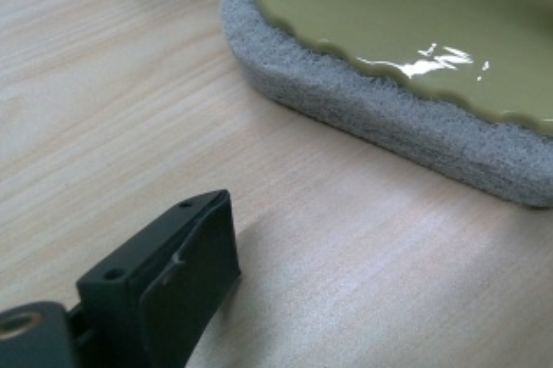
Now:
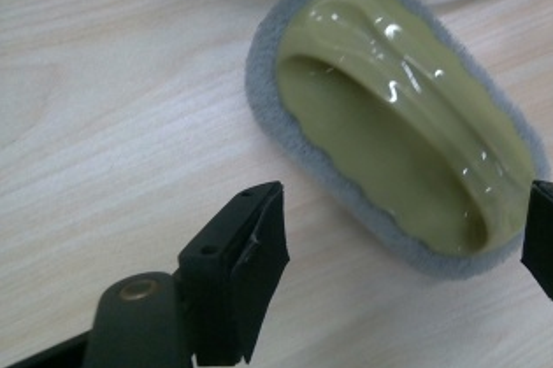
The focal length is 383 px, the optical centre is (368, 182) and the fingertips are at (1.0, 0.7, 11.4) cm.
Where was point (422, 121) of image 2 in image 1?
out of view
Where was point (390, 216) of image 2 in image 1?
[460, 100]
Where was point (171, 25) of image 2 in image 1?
[147, 37]
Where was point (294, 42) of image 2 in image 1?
out of view
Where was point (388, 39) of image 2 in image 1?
out of view
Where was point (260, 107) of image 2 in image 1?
[243, 35]
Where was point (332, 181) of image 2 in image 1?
[354, 83]
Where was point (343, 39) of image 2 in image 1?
out of view
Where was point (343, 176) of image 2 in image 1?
[365, 71]
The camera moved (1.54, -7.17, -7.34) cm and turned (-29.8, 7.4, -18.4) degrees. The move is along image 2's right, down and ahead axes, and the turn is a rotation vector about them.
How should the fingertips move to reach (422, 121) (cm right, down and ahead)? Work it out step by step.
Same point in image 1: out of view, so can't triangulate
Depth by eye ≈ 12.5 cm
Right of the camera = (x - centre x) * depth / focal length = (422 - 368) * 12.5 / 383 = 1.8 cm
Down from the camera = (y - centre y) * depth / focal length = (121 - 182) * 12.5 / 383 = -2.0 cm
From the fingertips = (right, down, depth) - fingertips = (1.8, -2.0, 12.5) - (1.0, 0.7, 11.4) = (0.8, -2.7, 1.1) cm
Between the fingers? no
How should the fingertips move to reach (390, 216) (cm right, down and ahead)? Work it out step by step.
Same point in image 1: (460, 100)
Lens distortion: small
Without the rotation = (460, 100) rotated by (29.8, -7.4, 18.4) degrees = (490, -110)
Shift in y = -110 - 216 = -326 px
Pixels from centre = -110 - 182 = -292 px
Depth = (focal length * move down - pixels from centre * move ahead) / shift = (383 * (-7.17) - (-292) * (-7.34)) / (-326) = (-2746.11 - 2143.28) / (-326) = -4889.39 / (-326) = 15.0 cm
Right of the camera = (x - centre x) * depth / focal length = (390 - 368) * 15.0 / 383 = 0.9 cm
Down from the camera = (y - centre y) * depth / focal length = (216 - 182) * 15.0 / 383 = 1.3 cm
From the fingertips = (right, down, depth) - fingertips = (0.9, 1.3, 15.0) - (1.0, 0.7, 11.4) = (-0.1, 0.6, 3.6) cm
Between the fingers? no
